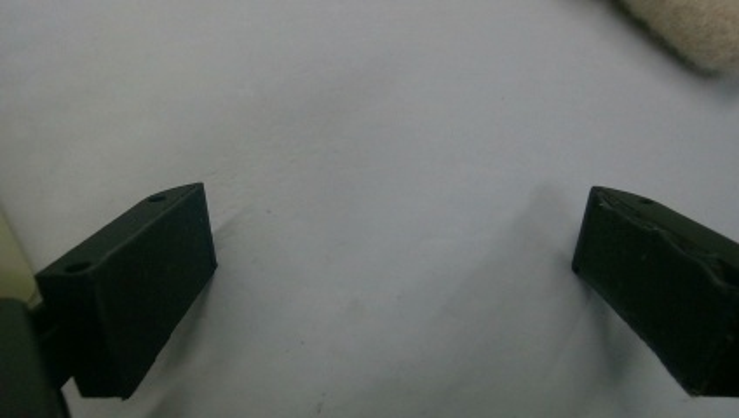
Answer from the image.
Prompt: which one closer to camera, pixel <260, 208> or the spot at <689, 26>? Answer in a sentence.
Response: In the depth comparison of pixel <260, 208> and the spot at <689, 26>, the closer one is pixel <260, 208>.

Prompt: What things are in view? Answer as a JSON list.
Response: ["two black gripper fingers", "white surface", "fuzzy beige item", "pale yellowish item at the left edge"]

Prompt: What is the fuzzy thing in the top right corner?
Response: A beige, fluffy item, only partly visible

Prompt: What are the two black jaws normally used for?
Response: Gripping and picking up objects

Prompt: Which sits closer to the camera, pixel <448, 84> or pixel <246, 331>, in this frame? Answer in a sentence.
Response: Of pixel <246, 331> and pixel <448, 84>, the one nearer the lens is pixel <246, 331>.

